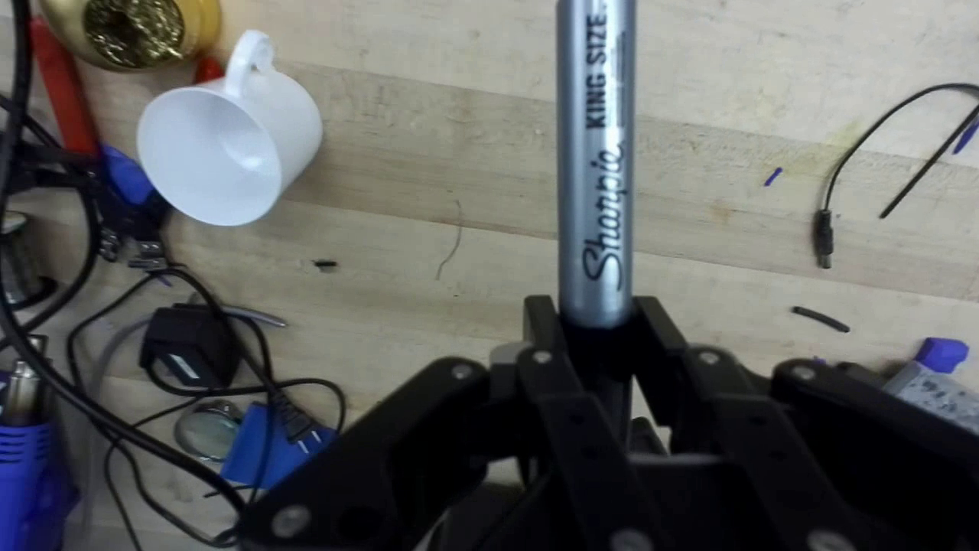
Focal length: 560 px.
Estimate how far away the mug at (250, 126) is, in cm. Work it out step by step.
Actual size ≈ 9.9 cm
Edges: (161, 192), (302, 88)
Size in the image = √((302 − 161)² + (192 − 88)²) = 175 px
Depth = focal length × actual size / size in the image = 560 × 9.9 / 175 = 31.7 cm
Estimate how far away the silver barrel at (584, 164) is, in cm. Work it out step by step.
Actual size ≈ 1.9 cm
Edges: (557, 164), (632, 164)
Size in the image = 632 − 557 = 75 px
Depth = focal length × actual size / size in the image = 560 × 1.9 / 75 = 14.2 cm
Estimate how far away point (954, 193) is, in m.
0.36
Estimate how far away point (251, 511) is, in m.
0.08
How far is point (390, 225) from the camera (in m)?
0.39
